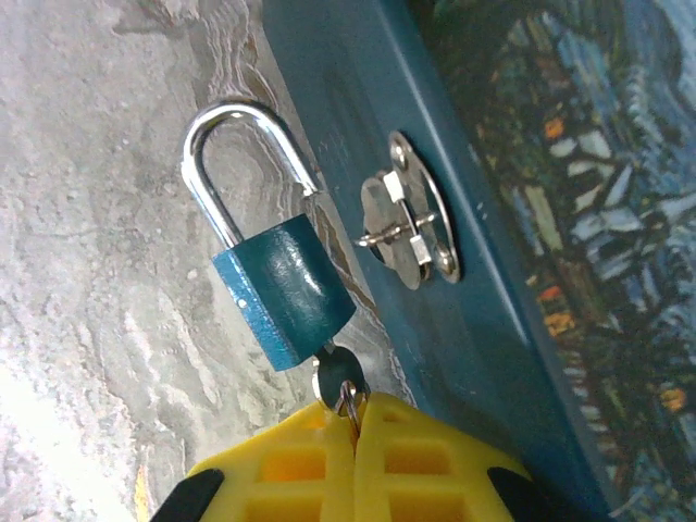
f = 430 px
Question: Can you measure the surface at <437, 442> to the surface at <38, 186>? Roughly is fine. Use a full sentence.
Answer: The distance of the surface at <437, 442> from the surface at <38, 186> is about 12 centimetres.

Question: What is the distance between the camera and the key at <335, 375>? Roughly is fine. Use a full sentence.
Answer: The range from the camera to the key at <335, 375> is 9 centimetres.

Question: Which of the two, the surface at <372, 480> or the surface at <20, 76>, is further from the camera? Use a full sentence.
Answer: Of the surface at <372, 480> and the surface at <20, 76>, the more remote from the camera is the surface at <20, 76>.

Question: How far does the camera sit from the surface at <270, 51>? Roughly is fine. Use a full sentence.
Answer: The surface at <270, 51> is at a depth of 13 centimetres.

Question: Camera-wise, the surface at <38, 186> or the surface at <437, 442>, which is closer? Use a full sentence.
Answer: Measured from the camera, the closer of the surface at <38, 186> and the surface at <437, 442> is the surface at <437, 442>.

